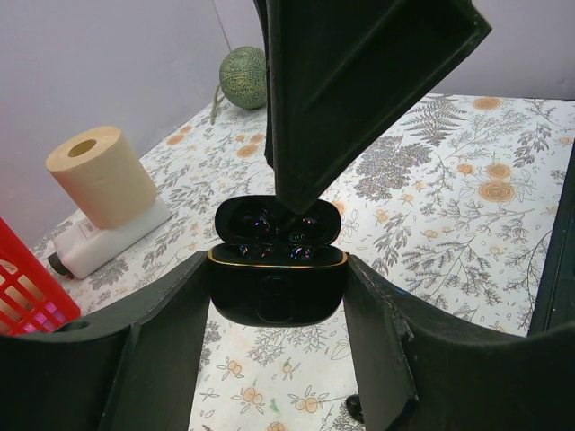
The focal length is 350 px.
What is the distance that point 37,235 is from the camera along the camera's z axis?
2.104 feet

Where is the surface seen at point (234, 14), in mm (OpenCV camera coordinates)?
(-106, -476, 815)

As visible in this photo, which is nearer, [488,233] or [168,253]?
[488,233]

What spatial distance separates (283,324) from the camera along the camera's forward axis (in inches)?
5.34

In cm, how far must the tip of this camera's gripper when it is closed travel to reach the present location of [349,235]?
30.8

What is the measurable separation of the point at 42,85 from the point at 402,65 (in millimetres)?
688

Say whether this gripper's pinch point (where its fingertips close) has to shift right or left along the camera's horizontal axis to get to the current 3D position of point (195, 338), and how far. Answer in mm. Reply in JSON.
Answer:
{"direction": "left", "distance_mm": 27}

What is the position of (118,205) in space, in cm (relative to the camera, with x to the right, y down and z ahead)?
(-22.6, -1.9, 48.9)

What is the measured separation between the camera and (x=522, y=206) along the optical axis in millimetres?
409

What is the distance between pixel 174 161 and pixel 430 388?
69.0 centimetres

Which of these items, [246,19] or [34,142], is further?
[246,19]

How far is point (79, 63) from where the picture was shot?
63.3 cm

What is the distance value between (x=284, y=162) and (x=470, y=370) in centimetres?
8.4

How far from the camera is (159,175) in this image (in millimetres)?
668

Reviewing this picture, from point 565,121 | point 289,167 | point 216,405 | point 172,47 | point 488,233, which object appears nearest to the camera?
point 289,167

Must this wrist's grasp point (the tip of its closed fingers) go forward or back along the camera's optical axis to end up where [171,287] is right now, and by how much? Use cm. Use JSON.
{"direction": "back", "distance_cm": 4.7}

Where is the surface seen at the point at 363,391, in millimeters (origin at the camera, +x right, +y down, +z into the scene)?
(26, 54, 108)

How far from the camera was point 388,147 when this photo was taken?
551 millimetres

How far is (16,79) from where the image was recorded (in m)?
0.57

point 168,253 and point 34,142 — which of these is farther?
point 34,142

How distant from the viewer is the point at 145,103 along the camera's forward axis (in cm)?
75.3

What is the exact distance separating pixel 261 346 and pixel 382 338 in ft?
0.99

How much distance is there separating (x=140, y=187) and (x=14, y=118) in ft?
0.91

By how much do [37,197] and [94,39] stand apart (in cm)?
30.9

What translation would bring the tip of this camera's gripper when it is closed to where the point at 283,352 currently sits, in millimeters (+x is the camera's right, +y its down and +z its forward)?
(4, 118, 207)

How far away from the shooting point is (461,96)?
0.60 metres

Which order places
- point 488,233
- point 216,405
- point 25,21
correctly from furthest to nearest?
point 25,21 > point 488,233 > point 216,405
